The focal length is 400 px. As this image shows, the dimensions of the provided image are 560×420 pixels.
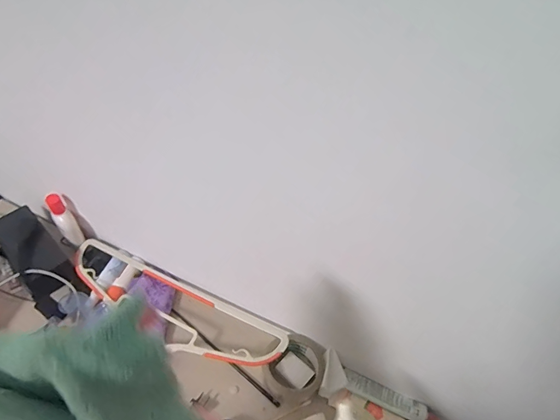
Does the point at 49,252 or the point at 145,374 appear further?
the point at 49,252

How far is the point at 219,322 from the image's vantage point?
0.65 m

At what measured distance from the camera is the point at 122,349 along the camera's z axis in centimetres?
24.1

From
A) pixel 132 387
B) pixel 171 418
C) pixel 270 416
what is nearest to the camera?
pixel 132 387

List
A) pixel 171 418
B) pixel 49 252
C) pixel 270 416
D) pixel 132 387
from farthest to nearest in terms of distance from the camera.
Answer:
pixel 49 252 > pixel 270 416 > pixel 171 418 > pixel 132 387

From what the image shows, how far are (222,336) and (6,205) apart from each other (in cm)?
54.6

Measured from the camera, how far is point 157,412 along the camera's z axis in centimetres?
26.6

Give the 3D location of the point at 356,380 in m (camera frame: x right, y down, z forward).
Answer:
(0.117, 0.268, 0.599)

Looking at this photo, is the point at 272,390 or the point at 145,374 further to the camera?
the point at 272,390

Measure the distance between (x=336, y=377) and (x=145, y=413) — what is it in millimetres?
381

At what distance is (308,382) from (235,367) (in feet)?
0.38

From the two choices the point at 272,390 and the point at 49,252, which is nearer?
the point at 272,390

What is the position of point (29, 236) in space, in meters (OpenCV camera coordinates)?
(-0.434, 0.049, 0.668)

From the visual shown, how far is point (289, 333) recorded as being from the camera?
0.61 meters

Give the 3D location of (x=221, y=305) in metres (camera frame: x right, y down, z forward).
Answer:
(-0.099, 0.162, 0.646)

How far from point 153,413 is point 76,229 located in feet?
1.75

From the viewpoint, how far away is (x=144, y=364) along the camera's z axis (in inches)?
9.96

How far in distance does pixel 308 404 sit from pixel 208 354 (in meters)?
0.17

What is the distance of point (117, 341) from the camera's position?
0.784ft

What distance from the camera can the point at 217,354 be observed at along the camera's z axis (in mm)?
580

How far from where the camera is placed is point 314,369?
610mm

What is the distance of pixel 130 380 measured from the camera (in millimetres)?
244
